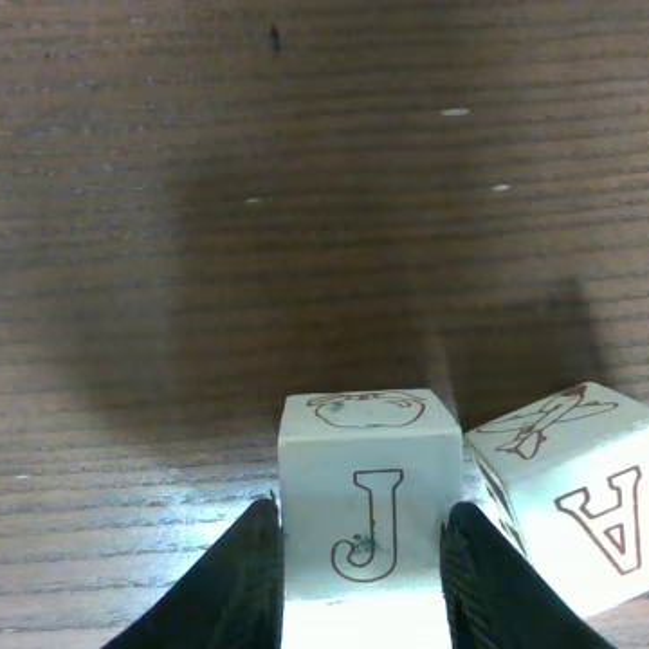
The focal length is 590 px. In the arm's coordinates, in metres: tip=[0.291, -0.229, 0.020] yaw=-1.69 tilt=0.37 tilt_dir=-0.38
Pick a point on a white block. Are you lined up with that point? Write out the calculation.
White block: at (368, 442)
Going straight down, the gripper lands at: (357, 532)
Offset right in the picture ≈ 0.001 m
Offset up in the picture ≈ 0.016 m
Picture right, in the arm's axes = (cos(yaw), sin(yaw)) = (cos(-1.69), sin(-1.69)) = (-0.119, -0.993)
Picture up, in the arm's axes = (-sin(yaw), cos(yaw)) = (0.993, -0.119)
Move = offset right · picture right + offset up · picture up = 0.001 · (-0.119, -0.993) + 0.016 · (0.993, -0.119) = (0.016, -0.003) m
New position = tip + move = (0.291, -0.229) + (0.016, -0.003) = (0.307, -0.232) m
Length of the move = √(0.016² + (-0.003)²) = 0.016 m
Lined up (within 0.02 m)? 0.016 < 0.02, so yes
